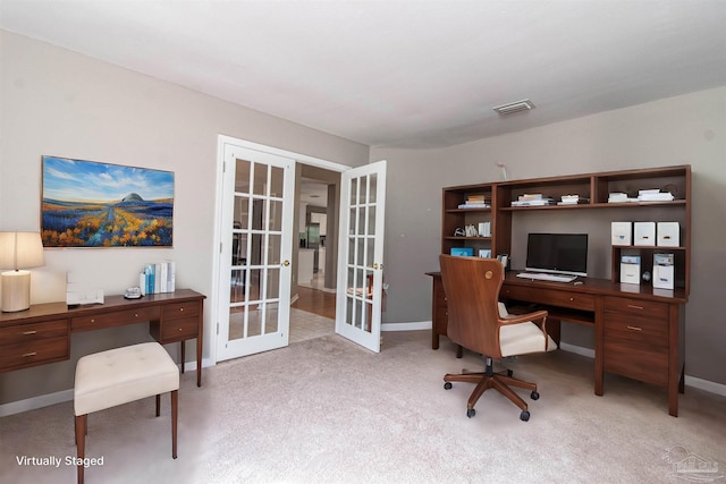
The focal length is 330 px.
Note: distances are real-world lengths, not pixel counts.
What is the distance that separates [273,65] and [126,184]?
149 cm

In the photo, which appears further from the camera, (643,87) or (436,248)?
(436,248)

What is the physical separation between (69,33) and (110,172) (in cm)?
91

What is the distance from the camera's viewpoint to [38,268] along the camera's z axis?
2250mm

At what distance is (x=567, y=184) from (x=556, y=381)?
6.44 feet

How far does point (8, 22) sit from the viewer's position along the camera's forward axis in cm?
203

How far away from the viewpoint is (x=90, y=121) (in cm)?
242

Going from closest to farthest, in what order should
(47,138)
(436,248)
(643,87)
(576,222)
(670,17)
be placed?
(670,17), (47,138), (643,87), (576,222), (436,248)

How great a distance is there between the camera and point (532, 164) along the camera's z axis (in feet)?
12.2

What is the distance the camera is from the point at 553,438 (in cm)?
204

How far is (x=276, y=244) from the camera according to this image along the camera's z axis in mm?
3525

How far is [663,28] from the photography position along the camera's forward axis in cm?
193

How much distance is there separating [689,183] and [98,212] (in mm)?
4462

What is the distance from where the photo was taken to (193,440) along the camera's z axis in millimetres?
1939

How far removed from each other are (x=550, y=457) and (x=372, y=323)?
2000mm

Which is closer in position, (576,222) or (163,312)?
(163,312)

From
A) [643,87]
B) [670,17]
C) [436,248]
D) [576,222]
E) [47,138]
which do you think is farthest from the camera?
[436,248]

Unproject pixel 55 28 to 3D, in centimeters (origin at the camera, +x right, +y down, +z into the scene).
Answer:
(-197, -136, 209)

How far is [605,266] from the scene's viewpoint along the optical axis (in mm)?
3236

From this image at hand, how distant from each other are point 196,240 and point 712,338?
4.48 m

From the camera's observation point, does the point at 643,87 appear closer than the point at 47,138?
No

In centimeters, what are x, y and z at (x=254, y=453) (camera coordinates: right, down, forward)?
(-61, 120, 184)

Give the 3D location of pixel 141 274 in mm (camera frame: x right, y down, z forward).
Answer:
(-1766, 262, 2604)
